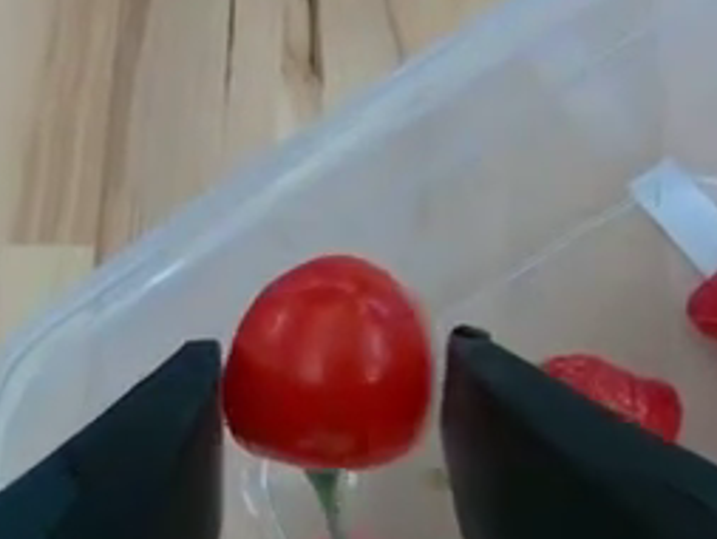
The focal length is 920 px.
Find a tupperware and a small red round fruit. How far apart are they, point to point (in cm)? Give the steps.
Tupperware: pixel (670, 52), depth ≈ 20.8 cm
Small red round fruit: pixel (330, 361), depth ≈ 10.1 cm
Difference in the image plane ≈ 10.3 cm
Depth difference = 20.8 - 10.1 = 10.7 cm
Total distance = sqrt(difference in the image plane^2 + depth difference^2) = sqrt(10.3^2 + 10.7^2) = 14.9 cm
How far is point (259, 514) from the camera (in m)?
0.199
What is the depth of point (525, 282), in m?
0.201
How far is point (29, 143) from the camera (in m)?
0.234
